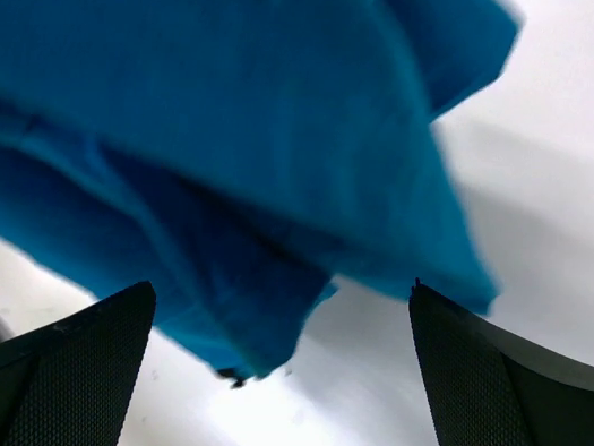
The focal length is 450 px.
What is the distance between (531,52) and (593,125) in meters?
0.078

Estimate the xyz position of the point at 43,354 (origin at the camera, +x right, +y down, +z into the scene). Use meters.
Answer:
(-0.050, 0.026, 0.087)

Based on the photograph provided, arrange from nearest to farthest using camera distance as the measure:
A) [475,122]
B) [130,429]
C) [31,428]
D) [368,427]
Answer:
1. [31,428]
2. [368,427]
3. [475,122]
4. [130,429]

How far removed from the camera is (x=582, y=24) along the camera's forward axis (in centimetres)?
34.2

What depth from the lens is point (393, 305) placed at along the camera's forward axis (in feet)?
1.113

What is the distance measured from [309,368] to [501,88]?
27.0 cm

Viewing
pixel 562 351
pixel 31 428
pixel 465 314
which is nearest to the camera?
pixel 31 428

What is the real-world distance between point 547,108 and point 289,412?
1.009ft

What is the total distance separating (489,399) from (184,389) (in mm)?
353

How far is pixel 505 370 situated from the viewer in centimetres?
8.1

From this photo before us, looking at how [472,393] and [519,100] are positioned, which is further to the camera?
[519,100]

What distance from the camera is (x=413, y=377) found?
0.318m

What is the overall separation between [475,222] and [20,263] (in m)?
0.512

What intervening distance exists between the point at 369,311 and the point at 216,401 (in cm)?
15.4

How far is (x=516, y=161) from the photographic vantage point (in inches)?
13.09

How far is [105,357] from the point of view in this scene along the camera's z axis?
113 mm

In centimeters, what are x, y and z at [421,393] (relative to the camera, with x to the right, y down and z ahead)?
(8.9, 12.2, 31.3)

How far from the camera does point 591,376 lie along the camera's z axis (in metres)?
0.074

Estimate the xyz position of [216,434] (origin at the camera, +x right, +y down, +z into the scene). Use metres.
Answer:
(-0.068, 0.178, 0.367)

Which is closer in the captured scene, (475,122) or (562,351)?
(562,351)

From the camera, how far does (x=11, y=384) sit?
7.6 cm

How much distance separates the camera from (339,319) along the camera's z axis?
1.157 feet

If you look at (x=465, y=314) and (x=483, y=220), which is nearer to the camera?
(x=465, y=314)
